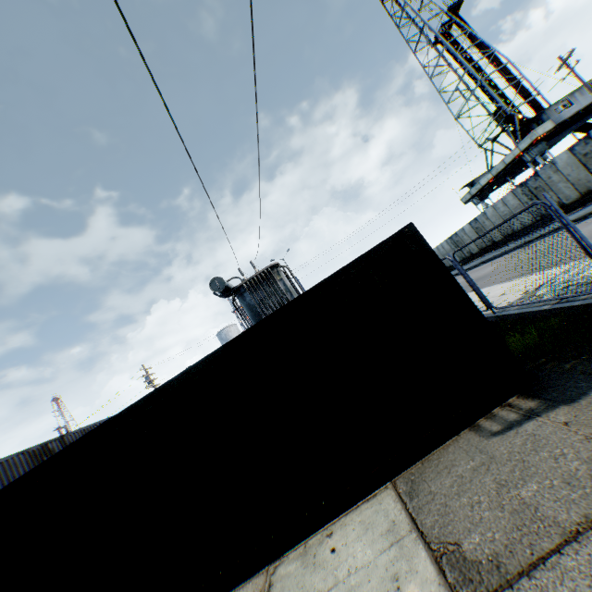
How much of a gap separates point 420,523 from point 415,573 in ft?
1.87

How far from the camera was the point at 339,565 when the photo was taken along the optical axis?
3.39 metres

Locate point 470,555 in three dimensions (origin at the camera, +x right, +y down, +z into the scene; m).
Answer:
(1.52, 2.27, 2.58)

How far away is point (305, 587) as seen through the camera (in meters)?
3.39

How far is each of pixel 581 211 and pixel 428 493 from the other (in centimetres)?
2100

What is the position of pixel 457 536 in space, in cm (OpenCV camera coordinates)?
(154, 230, 282)

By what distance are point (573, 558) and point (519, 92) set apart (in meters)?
45.6

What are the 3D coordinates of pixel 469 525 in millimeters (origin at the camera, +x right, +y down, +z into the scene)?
(1671, 2214, 2852)

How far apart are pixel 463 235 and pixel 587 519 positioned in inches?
1252

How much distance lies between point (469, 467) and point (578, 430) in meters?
1.19

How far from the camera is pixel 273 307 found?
1389 centimetres

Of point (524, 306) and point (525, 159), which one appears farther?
point (525, 159)

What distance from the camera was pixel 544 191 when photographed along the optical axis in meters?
19.7

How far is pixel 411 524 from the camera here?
10.9 feet

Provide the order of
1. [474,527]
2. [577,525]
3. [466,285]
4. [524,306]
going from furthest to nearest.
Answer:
1. [466,285]
2. [524,306]
3. [474,527]
4. [577,525]

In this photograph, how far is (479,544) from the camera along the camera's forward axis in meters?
2.62

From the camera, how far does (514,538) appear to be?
2.48m

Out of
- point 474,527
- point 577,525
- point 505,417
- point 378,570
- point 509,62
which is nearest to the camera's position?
point 577,525

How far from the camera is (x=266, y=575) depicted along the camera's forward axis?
158 inches

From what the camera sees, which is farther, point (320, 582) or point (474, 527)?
point (320, 582)

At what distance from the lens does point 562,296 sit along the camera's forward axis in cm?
623

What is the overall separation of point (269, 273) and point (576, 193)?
764 inches

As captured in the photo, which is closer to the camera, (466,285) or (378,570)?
(378,570)
